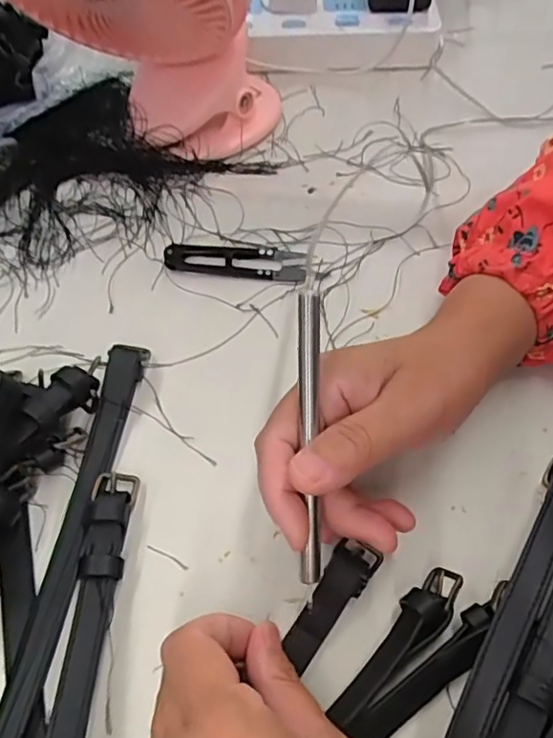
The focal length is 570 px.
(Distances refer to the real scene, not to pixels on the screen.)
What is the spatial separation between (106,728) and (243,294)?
9.54 inches

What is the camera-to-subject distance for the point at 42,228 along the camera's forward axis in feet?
1.277

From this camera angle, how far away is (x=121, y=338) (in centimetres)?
34.8

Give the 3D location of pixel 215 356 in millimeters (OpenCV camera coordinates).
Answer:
(-35, -6, 343)

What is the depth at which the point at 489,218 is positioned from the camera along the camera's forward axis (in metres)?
0.311

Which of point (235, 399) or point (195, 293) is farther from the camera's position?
point (195, 293)

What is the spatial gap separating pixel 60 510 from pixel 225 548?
8.6 centimetres

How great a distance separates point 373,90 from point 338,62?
3.4 cm

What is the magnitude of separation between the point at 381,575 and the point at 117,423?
0.523ft

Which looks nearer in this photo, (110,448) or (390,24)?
(110,448)

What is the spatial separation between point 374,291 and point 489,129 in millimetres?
176

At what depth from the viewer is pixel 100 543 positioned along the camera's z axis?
274mm

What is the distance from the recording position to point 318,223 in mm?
382

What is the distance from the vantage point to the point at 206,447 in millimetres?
312

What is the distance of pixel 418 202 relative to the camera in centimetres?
38.3

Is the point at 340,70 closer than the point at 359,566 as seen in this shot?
No

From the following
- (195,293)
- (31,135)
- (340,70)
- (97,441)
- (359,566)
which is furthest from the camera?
(340,70)

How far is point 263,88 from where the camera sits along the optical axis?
457 millimetres

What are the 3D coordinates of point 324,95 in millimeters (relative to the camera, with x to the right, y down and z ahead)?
(38, -207, 462)

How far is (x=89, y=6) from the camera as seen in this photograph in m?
0.352

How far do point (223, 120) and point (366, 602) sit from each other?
12.93 inches

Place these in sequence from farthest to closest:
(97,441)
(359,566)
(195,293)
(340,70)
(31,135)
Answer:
(340,70) → (31,135) → (195,293) → (97,441) → (359,566)

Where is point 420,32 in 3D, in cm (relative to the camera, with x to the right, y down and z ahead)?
(11.0, -25.0, 45.4)
